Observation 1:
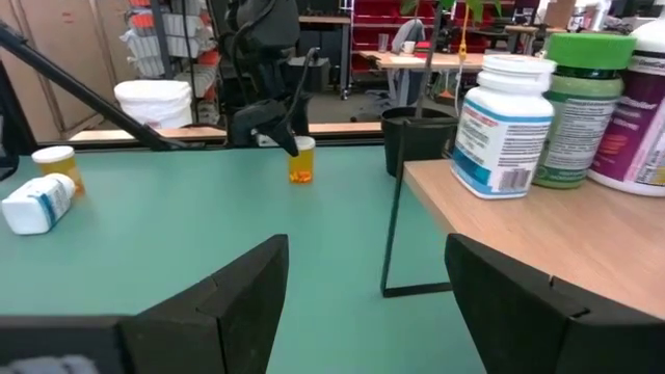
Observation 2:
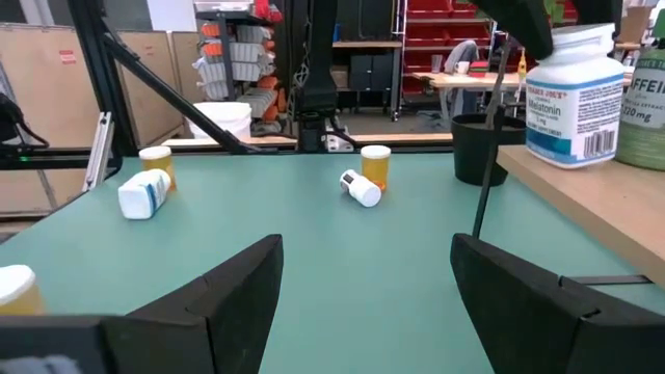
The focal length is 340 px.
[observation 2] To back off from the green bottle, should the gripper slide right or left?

left

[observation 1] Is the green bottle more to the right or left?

right

